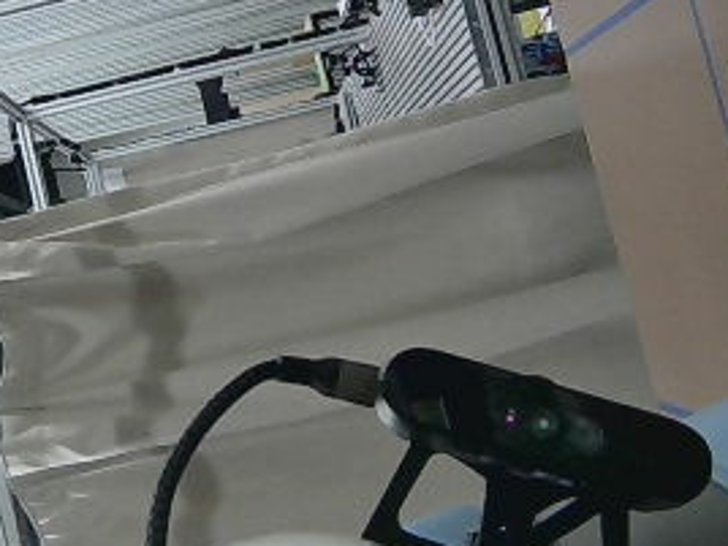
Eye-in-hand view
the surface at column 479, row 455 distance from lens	37.7 centimeters.
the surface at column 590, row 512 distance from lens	38.5 centimeters.
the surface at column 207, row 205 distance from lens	196.4 centimeters.
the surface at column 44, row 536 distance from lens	197.9 centimeters.
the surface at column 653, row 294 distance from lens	134.6 centimeters.
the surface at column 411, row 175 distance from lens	196.6 centimeters.
